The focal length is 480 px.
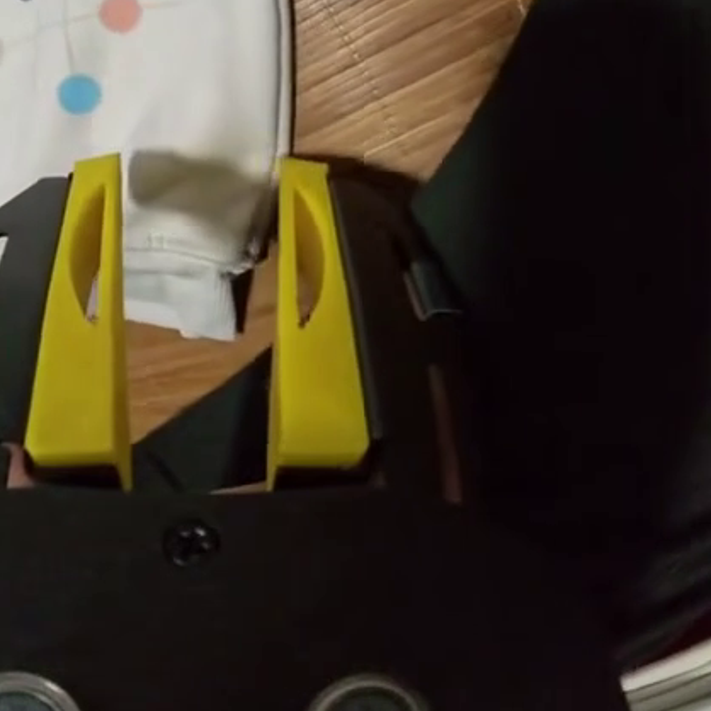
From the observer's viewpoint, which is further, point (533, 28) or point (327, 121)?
point (327, 121)

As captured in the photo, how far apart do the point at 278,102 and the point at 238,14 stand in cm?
3.8

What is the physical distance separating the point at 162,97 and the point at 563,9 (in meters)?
0.163

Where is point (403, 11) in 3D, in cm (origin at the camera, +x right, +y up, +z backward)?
(2.5, 12.0, -14.5)

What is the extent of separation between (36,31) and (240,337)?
0.194 metres

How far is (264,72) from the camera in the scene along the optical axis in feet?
0.509

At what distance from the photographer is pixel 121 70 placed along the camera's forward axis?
0.160 metres

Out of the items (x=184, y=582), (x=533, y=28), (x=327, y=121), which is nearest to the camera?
(x=184, y=582)

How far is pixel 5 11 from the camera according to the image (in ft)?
0.480

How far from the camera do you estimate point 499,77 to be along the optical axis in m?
0.157

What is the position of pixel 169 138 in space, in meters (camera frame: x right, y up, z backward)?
(-0.077, 0.090, -0.174)

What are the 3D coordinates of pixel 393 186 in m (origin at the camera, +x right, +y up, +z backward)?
(0.017, 0.067, -0.187)

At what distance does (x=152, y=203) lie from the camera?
0.629ft

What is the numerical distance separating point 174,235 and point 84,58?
95mm

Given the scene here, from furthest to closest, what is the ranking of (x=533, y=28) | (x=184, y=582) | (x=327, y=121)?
(x=327, y=121) > (x=533, y=28) > (x=184, y=582)

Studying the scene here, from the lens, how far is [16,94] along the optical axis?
0.173 meters

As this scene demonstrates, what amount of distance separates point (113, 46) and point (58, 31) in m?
0.035

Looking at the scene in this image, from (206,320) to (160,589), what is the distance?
0.198 meters

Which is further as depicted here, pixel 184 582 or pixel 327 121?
pixel 327 121

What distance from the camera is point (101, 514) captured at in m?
0.052

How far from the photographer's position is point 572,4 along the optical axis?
130mm

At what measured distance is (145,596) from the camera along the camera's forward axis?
0.049m
